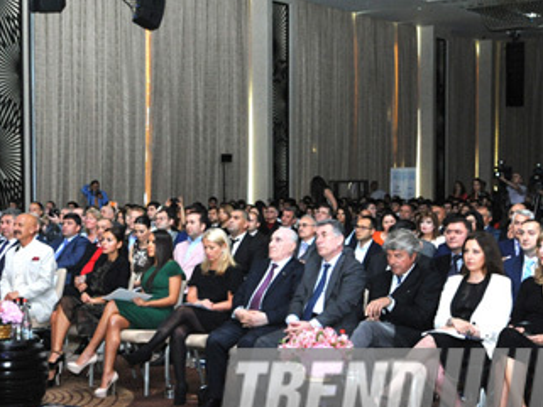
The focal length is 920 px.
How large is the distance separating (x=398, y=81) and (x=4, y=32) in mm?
13311

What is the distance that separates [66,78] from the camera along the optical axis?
16098 millimetres

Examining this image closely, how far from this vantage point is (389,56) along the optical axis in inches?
978

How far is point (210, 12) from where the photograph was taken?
62.9 ft

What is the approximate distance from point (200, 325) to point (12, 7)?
32.9 ft

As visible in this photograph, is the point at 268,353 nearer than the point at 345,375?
No

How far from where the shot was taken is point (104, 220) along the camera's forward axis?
9010 millimetres

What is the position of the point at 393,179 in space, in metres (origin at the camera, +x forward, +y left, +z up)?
(24.89, -3.18, 0.62)

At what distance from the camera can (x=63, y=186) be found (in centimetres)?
1606

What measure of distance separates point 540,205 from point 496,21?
4358 mm

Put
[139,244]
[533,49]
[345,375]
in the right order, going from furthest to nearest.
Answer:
[533,49], [139,244], [345,375]

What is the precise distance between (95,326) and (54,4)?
20.0 ft

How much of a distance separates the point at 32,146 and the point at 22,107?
718mm

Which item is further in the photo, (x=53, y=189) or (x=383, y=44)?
(x=383, y=44)

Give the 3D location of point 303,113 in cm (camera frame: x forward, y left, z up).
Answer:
(2148, -72, 207)

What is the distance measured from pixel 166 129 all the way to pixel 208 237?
12181mm

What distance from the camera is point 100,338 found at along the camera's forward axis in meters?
6.50

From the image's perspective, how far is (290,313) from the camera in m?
6.09

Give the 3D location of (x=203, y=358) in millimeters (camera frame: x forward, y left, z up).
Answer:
(6224, 461, -1062)

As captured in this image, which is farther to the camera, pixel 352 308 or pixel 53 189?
pixel 53 189

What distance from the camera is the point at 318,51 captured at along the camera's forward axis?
22.1 m

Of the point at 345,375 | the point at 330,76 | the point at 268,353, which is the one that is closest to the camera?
the point at 345,375

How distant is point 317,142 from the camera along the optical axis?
22057 millimetres
